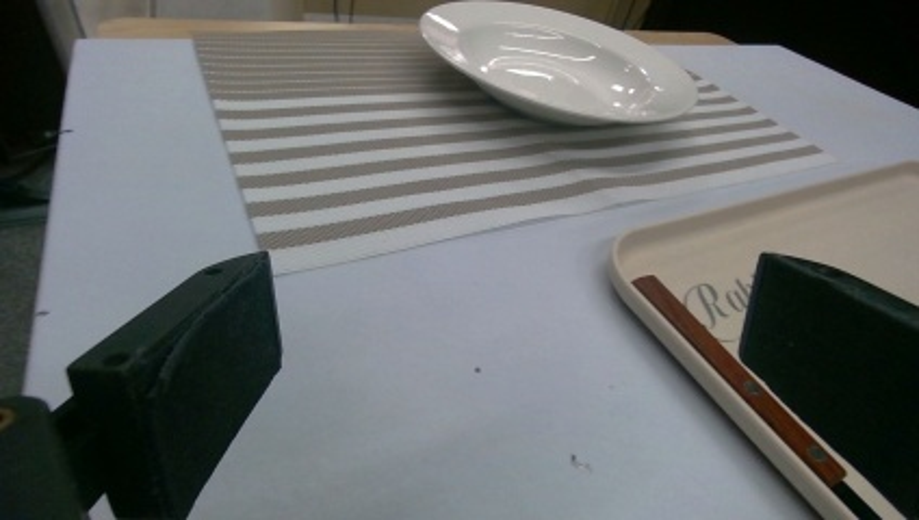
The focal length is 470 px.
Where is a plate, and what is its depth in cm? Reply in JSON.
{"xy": [562, 68], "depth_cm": 39.9}
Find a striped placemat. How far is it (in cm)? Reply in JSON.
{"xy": [386, 163], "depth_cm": 26.4}
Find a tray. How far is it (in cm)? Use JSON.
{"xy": [839, 222], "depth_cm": 30.8}
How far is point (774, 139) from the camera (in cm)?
39.9
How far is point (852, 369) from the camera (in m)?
0.072
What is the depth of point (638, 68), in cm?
38.6
